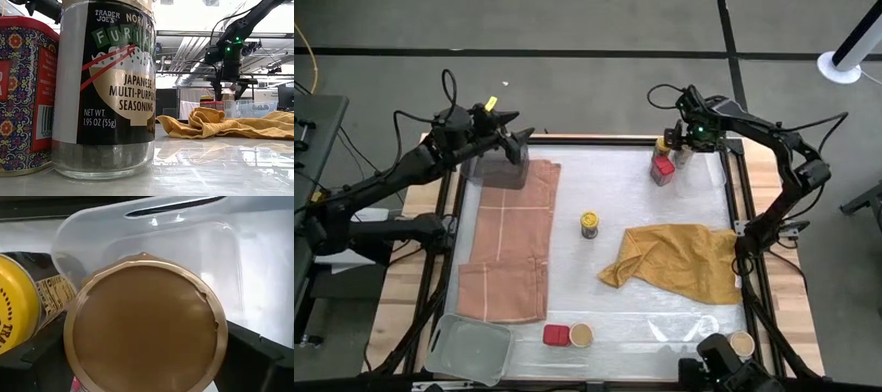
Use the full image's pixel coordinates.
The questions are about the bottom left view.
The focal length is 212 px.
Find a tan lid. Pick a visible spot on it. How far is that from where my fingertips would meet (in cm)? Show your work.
Where the fingertips would meet: pixel (141, 320), depth ≈ 10.9 cm
Tan lid: pixel (145, 328), depth ≈ 7.8 cm
Forward = object depth − fingertip depth = 7.8 − 10.9 = -3.1 cm
Right of the fingertips ≈ -0.2 cm
Down from the fingertips ≈ -0.2 cm
Straight-line distance = √(forward² + right² + down²) = √((-3.1)² + (-0.2)² + (-0.2)²) = 3.1 cm
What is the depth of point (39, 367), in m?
0.06
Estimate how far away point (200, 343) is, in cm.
7.8
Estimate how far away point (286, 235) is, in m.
0.18
